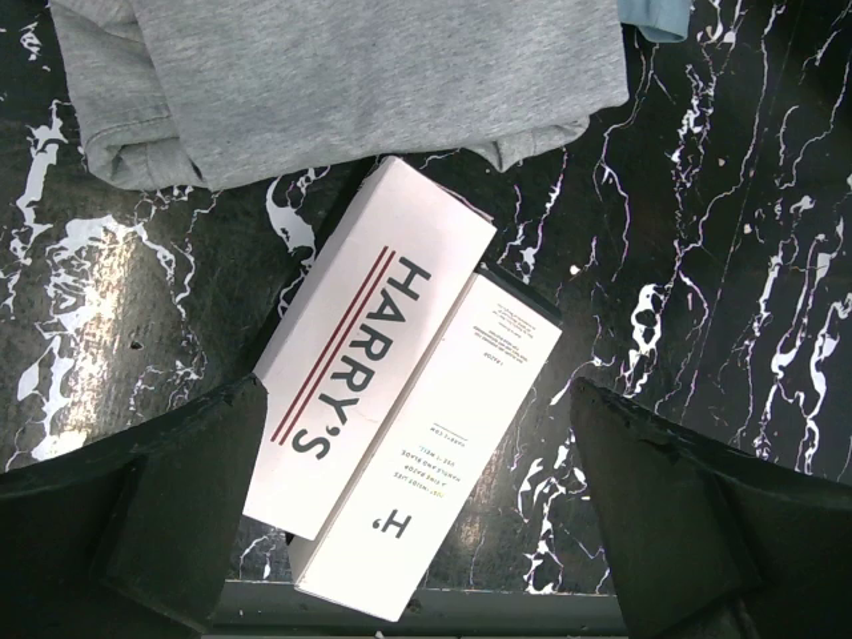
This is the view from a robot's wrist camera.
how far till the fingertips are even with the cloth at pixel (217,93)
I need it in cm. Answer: 11.5 cm
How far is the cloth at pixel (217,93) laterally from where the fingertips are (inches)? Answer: 3.2 in left
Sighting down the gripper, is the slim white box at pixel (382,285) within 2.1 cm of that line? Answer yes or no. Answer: no
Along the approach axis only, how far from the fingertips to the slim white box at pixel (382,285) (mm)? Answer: 75 mm
